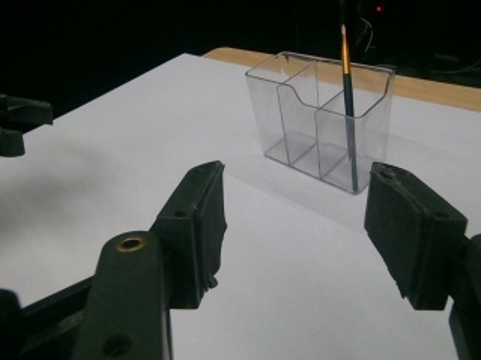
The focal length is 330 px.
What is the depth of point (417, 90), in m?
0.481
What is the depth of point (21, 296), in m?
0.287
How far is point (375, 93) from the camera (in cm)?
29.6
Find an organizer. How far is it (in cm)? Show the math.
Position in the image: (308, 132)
Edge pixels: (254, 111), (388, 133)
Span in the image = √((388 - 254)² + (133 - 111)²) = 136 px
Physical span ≈ 13.4 cm
Distance from the camera = focal length × physical span / span in the image = 330 × 13.4 / 136 = 32.5 cm
